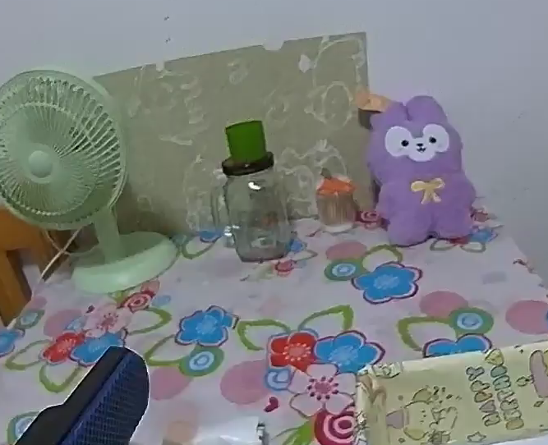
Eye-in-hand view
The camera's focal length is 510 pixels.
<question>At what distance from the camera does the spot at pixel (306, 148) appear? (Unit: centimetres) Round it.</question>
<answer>79</answer>
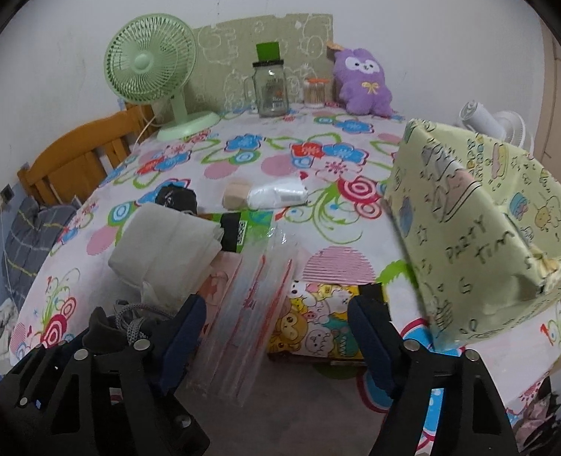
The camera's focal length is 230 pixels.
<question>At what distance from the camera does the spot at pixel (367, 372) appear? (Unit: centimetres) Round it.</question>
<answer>11</answer>
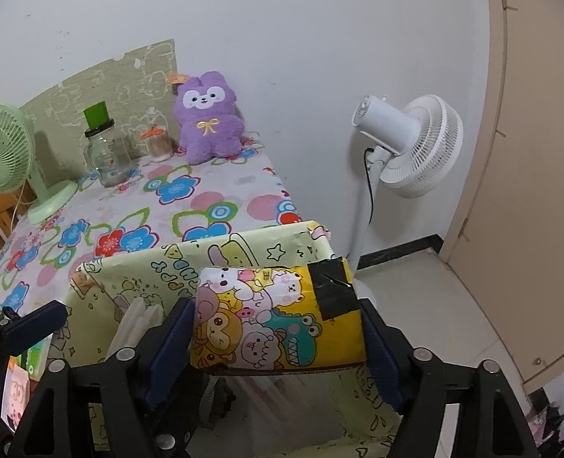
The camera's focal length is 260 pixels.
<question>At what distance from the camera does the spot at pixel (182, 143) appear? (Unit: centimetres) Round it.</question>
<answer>50</answer>
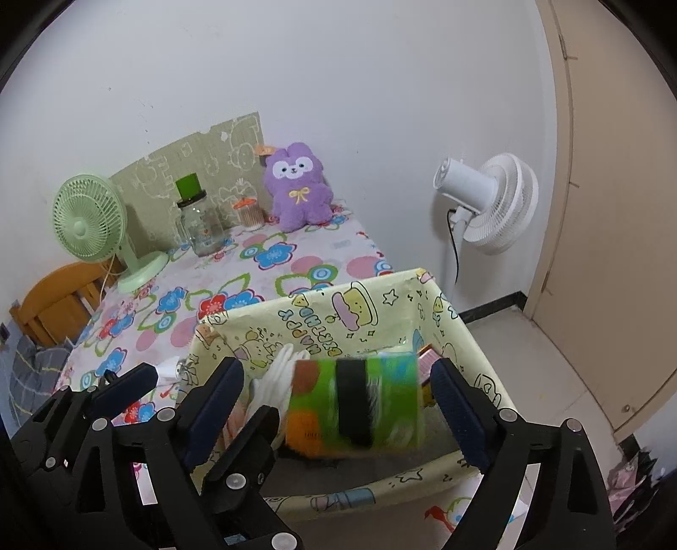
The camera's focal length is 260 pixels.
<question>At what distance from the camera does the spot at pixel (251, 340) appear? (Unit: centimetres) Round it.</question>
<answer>22</answer>
